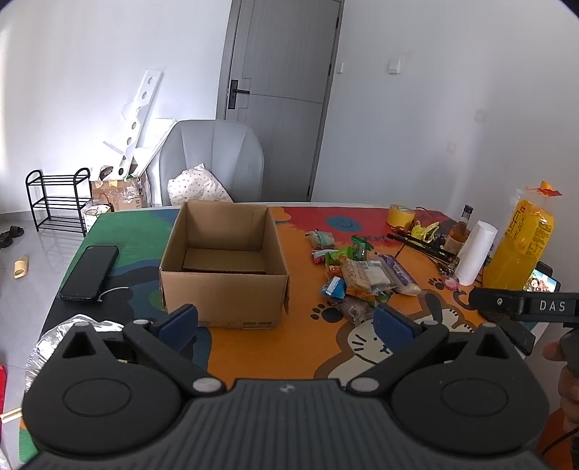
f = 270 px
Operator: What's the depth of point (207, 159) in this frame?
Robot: approx. 115.3 centimetres
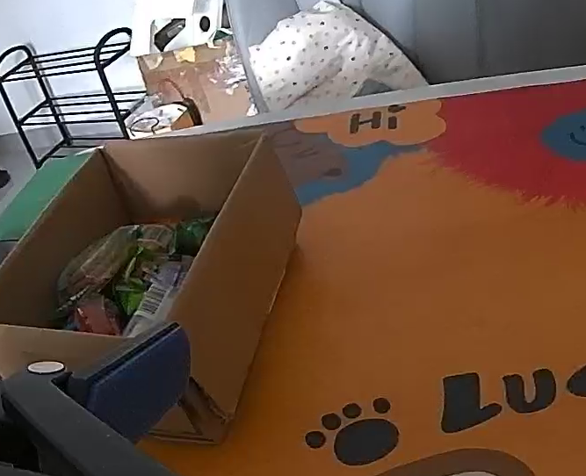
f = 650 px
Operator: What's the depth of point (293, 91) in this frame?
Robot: approx. 111.7 centimetres
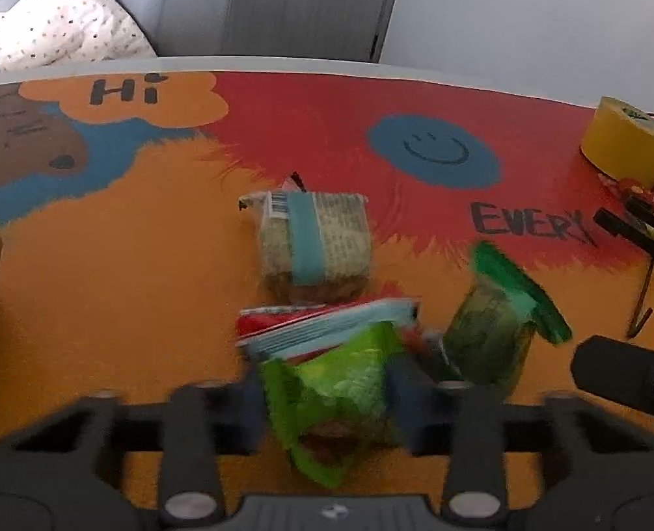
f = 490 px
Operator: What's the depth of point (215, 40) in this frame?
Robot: approx. 73.3 centimetres
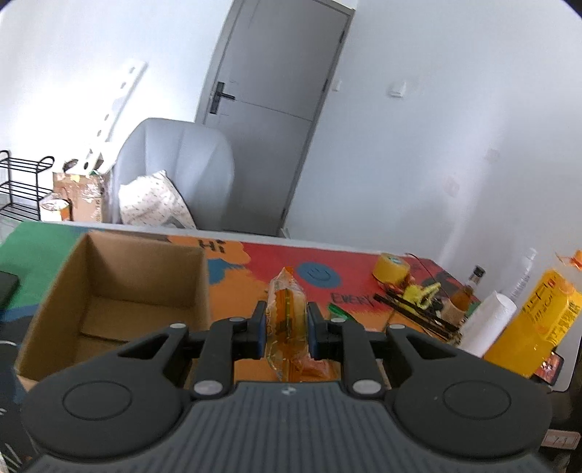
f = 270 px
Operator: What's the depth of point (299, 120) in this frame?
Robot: approx. 186.0 centimetres
